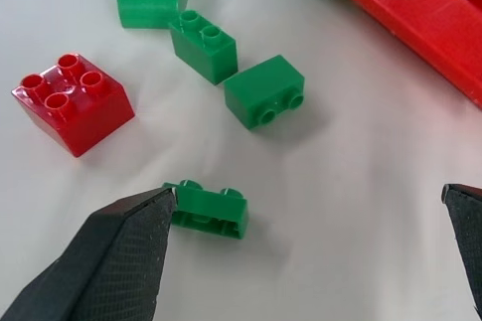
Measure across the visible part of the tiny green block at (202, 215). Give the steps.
Physical span ≈ 1.6 cm
Endpoints: (200, 230), (208, 189)
Apparent span = √((208 - 200)² + (230 - 189)²) = 42 px
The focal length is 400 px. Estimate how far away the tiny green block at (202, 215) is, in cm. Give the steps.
Depth = focal length × physical span / apparent span = 400 × 1.6 / 42 = 15.2 cm
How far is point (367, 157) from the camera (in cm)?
17.9
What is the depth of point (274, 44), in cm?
21.7
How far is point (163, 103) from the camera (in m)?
0.192
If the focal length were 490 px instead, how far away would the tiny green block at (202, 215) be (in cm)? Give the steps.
Depth = focal length × physical span / apparent span = 490 × 1.6 / 42 = 18.7 cm
